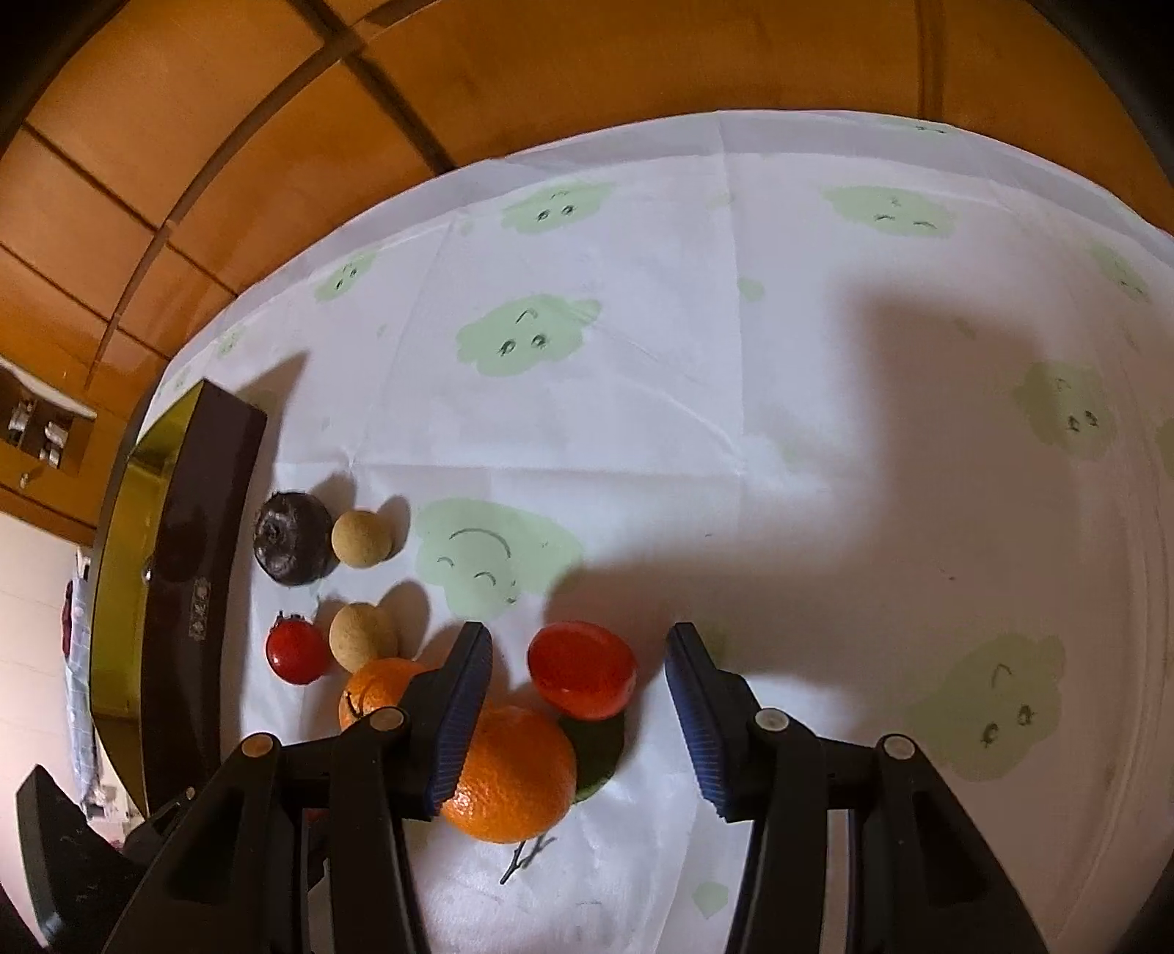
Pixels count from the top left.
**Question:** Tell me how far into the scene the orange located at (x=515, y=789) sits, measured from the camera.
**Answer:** 3.7 inches

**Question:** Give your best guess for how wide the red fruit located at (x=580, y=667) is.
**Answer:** 1.2 inches

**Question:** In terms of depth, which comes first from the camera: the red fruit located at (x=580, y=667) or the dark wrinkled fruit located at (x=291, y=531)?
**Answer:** the red fruit

